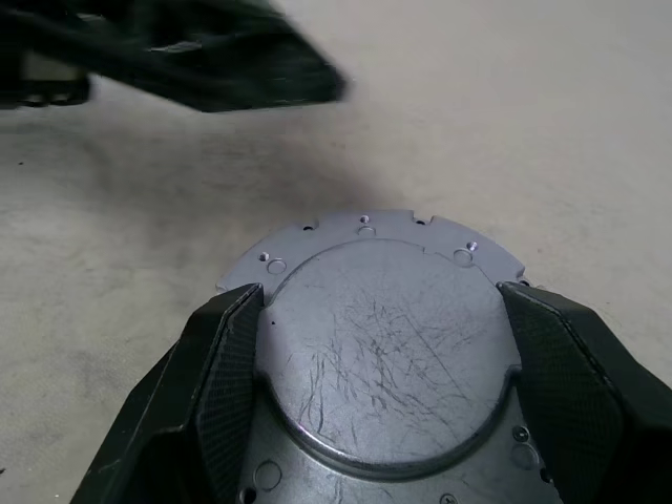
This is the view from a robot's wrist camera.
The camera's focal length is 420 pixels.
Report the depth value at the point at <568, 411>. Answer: 2.7 inches
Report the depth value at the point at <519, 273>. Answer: 4.3 inches
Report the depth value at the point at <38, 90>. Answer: 4.8 inches
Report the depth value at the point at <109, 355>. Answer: 4.3 inches
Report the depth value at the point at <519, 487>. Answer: 3.0 inches
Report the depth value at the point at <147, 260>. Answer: 5.1 inches
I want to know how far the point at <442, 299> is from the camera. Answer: 3.9 inches
